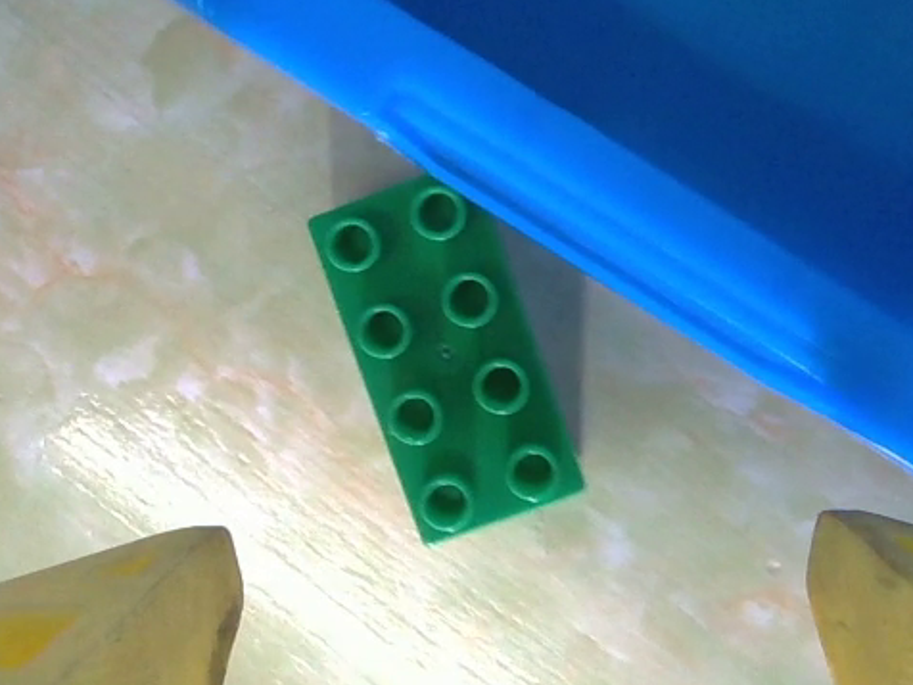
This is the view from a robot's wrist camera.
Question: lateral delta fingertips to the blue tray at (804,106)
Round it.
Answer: Right by 6 centimeters.

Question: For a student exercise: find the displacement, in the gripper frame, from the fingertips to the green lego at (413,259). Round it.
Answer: Left by 2 centimeters; up by 2 centimeters; forward by 5 centimeters.

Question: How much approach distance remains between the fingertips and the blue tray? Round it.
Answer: 8 centimeters.

